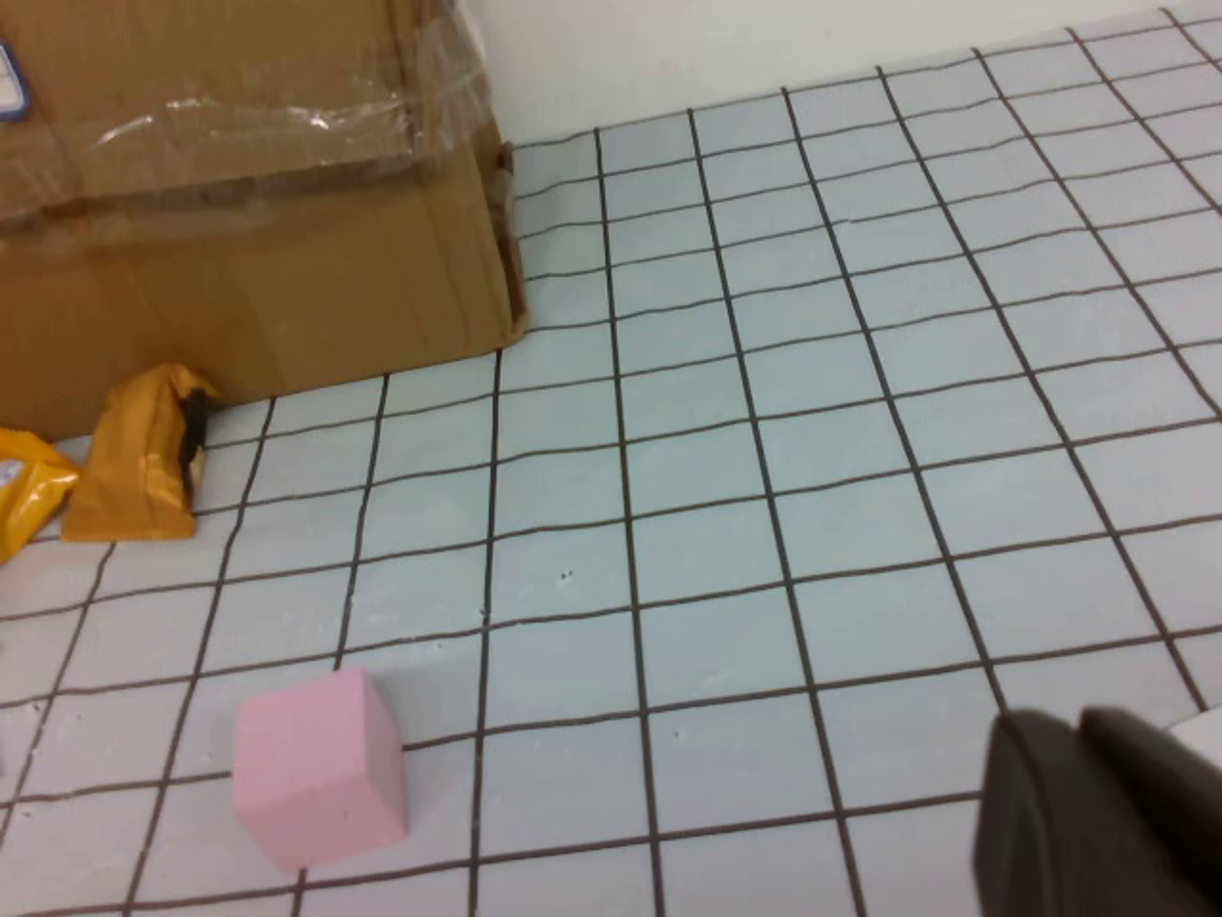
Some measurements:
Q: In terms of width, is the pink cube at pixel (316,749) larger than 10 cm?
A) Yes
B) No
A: B
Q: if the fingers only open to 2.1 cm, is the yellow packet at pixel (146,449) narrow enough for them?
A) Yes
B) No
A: B
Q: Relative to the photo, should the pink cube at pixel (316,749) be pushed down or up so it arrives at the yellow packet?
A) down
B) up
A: B
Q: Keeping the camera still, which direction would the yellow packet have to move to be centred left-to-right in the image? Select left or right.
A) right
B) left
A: A
